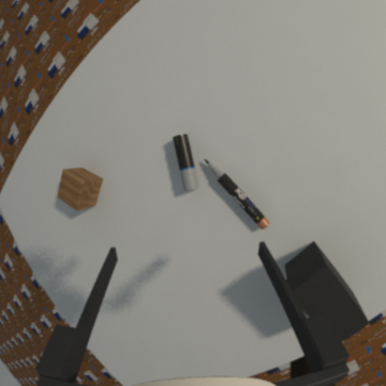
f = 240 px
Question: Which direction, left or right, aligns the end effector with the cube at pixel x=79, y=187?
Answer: left

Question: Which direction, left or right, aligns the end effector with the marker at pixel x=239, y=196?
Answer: right

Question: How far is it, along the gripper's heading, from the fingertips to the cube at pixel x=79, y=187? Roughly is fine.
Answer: 13 centimeters

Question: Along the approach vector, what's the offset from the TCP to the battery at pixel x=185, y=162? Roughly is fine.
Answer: 12 centimeters

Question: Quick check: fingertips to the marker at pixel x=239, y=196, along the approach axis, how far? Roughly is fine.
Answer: 9 centimeters

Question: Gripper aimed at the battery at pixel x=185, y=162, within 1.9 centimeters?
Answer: no

